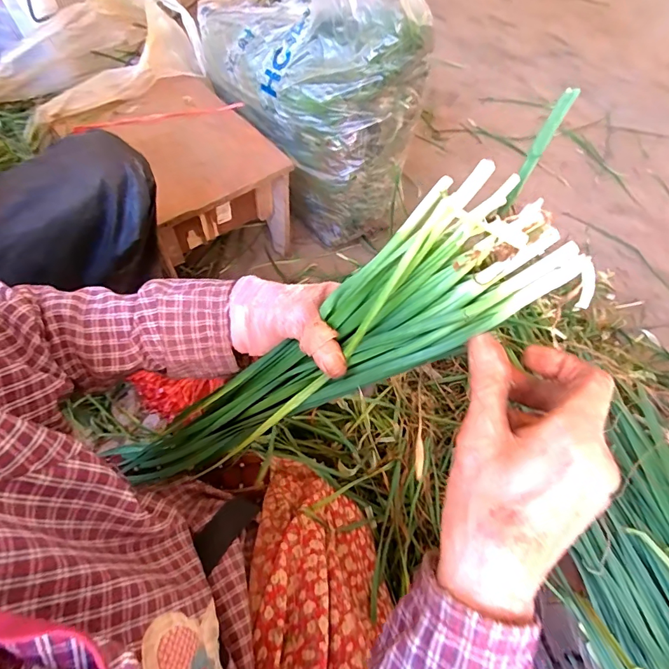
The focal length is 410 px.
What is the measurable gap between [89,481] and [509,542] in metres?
0.232

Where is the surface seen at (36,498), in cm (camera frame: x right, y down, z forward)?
(-16.2, 8.9, 22.6)

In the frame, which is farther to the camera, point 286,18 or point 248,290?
point 286,18

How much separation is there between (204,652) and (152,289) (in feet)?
0.872

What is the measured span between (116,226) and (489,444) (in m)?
0.548

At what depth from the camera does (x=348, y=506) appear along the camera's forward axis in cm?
55.0

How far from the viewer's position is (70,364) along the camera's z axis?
1.169 feet

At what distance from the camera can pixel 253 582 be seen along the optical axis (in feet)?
1.249

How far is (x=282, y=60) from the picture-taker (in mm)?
791

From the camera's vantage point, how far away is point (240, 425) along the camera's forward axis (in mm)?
384

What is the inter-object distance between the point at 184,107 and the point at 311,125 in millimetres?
288

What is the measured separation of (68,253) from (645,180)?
1625 millimetres

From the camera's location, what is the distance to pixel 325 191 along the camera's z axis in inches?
35.37

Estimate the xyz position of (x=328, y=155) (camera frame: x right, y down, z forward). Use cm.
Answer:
(-1.2, -36.9, 85.7)

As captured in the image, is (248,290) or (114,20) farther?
(114,20)

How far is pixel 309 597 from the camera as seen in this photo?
1.234 ft

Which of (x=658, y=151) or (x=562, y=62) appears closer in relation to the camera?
(x=658, y=151)

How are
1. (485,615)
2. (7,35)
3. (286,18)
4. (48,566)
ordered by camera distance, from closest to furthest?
(485,615), (48,566), (286,18), (7,35)

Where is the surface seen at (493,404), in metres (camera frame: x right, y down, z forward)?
(0.082, 0.036, 0.212)

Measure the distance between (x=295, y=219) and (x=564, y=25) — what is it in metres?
1.765

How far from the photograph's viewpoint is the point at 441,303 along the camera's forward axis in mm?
269

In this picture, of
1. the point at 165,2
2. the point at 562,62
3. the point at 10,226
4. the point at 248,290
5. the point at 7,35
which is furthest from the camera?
the point at 562,62

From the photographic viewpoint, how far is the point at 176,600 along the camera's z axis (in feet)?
0.888
